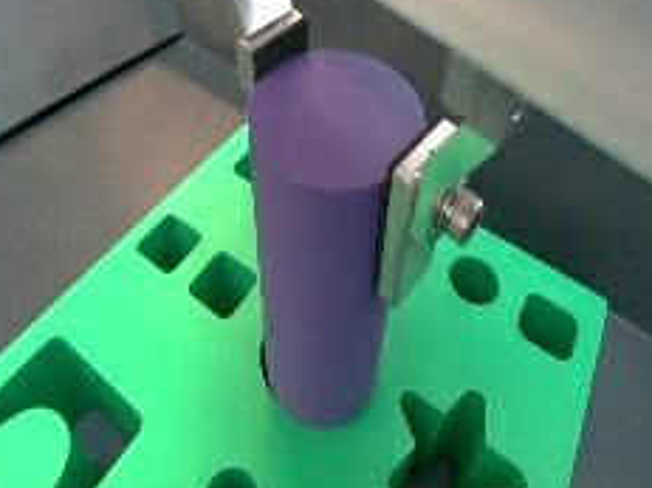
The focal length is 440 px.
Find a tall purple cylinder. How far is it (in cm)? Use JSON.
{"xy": [326, 128], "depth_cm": 12.1}
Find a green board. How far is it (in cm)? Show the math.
Location: (134, 452)
Opposite edges: (1, 356), (569, 480)
Span in pixels = sqrt((569 - 1)**2 + (480 - 356)**2) = 581 px
Actual span ~ 25.0 cm
Depth = focal length * actual span / span in pixels = 440 * 25.0 / 581 = 18.9 cm
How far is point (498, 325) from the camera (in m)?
0.22
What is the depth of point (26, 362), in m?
0.20
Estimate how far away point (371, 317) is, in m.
0.15
